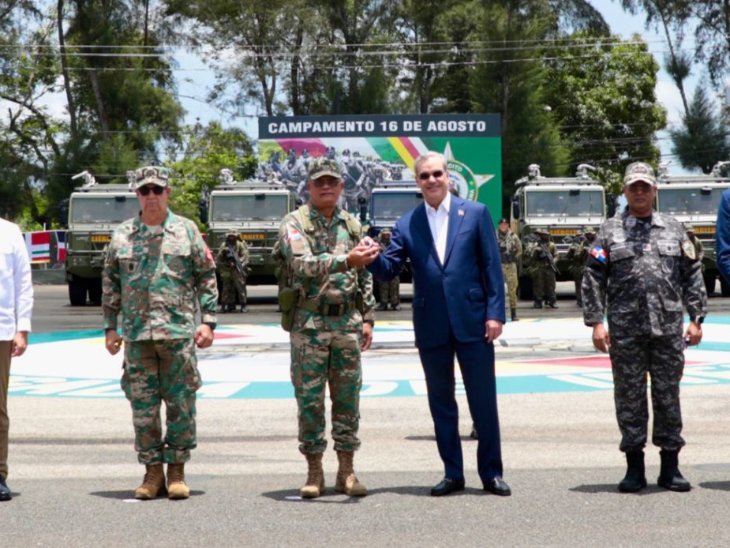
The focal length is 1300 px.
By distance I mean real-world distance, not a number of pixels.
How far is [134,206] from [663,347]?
22.7 metres

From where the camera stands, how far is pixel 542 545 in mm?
5596

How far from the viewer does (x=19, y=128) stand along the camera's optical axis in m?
58.0

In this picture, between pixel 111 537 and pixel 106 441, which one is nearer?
pixel 111 537

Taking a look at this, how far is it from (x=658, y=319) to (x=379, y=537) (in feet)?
6.56

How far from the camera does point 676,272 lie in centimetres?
691

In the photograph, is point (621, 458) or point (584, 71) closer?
point (621, 458)

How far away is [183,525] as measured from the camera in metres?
6.15

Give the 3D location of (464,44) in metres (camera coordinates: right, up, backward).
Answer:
(4.44, 10.23, -58.09)

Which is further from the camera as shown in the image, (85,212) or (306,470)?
(85,212)

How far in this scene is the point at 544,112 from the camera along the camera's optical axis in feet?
178

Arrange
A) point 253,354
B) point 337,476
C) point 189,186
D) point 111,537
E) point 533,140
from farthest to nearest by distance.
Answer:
point 189,186, point 533,140, point 253,354, point 337,476, point 111,537

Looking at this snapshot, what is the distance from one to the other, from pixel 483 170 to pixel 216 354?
18.6 m

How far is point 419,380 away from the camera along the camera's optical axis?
12.5 meters

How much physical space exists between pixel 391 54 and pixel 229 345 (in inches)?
1671

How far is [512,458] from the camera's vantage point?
8003mm

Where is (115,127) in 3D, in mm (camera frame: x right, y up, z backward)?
(-10506, 6170, -55219)

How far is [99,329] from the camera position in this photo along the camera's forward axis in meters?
20.6

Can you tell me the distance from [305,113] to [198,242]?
1976 inches

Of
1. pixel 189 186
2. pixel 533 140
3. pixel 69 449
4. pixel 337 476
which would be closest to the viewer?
pixel 337 476

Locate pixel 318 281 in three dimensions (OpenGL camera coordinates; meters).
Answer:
(-0.24, -0.04, -6.83)

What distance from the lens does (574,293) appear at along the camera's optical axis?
103 ft

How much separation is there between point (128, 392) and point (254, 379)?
6.06 meters
